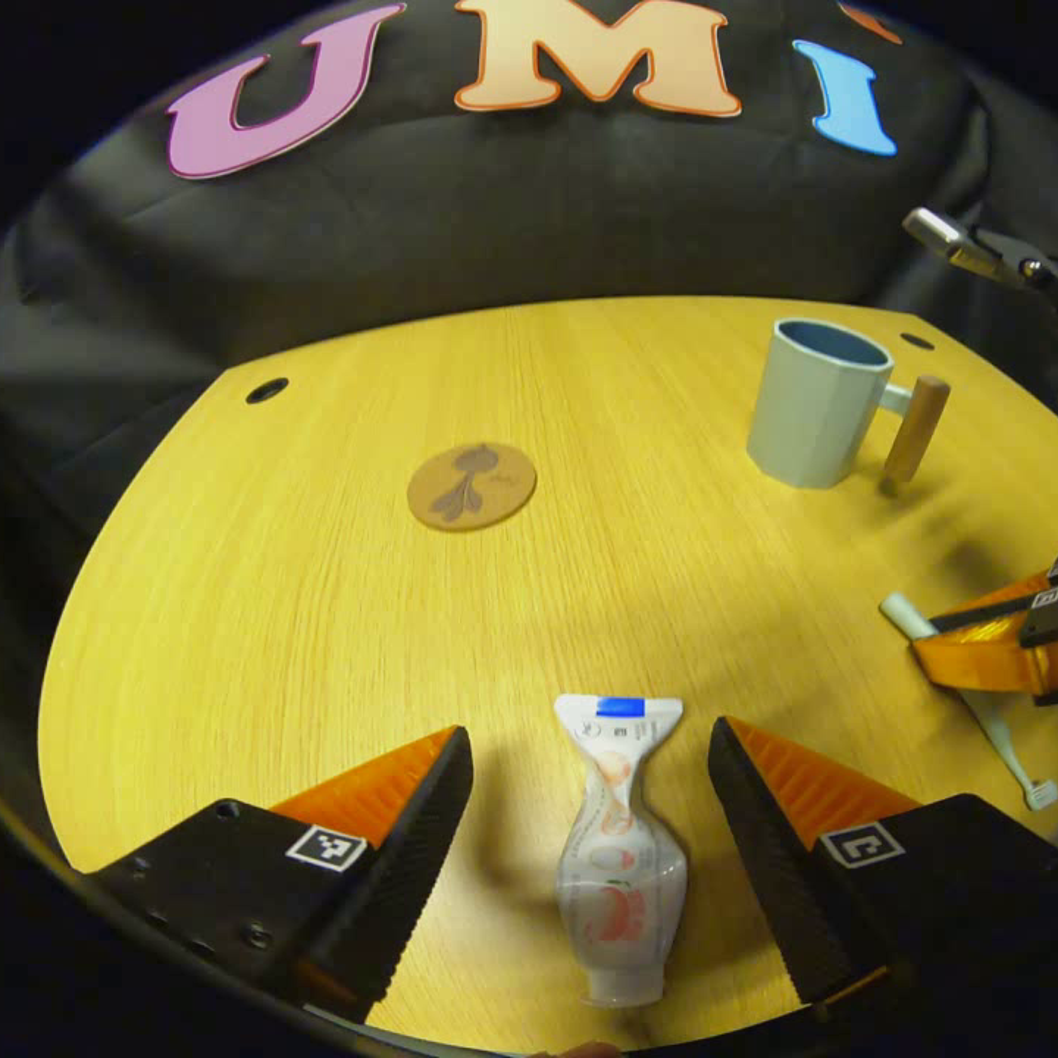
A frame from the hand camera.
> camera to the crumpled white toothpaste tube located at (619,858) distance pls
11.8 cm.
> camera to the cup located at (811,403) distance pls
22.6 cm.
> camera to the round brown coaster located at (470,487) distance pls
27.2 cm.
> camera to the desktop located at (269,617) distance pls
20.7 cm.
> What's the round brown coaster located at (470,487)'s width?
8.1 cm.
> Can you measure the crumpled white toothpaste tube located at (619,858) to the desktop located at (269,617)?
21.5 cm.
